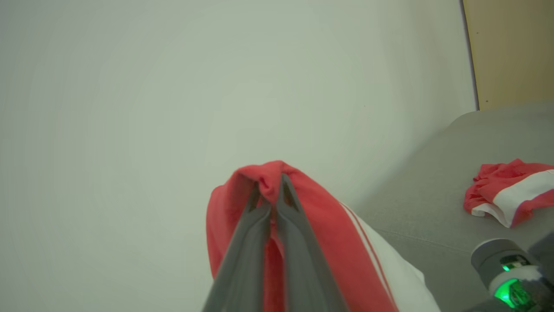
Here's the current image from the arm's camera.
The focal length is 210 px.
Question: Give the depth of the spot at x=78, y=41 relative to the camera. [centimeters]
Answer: 34.9 centimeters

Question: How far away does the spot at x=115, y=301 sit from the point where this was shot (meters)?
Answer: 0.386 meters

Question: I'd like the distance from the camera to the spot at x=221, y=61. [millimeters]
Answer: 489 millimeters

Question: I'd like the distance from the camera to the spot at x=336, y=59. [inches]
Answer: 26.9 inches

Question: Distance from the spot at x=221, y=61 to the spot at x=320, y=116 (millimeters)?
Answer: 334 millimeters

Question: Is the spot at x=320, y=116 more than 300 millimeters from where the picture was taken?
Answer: yes

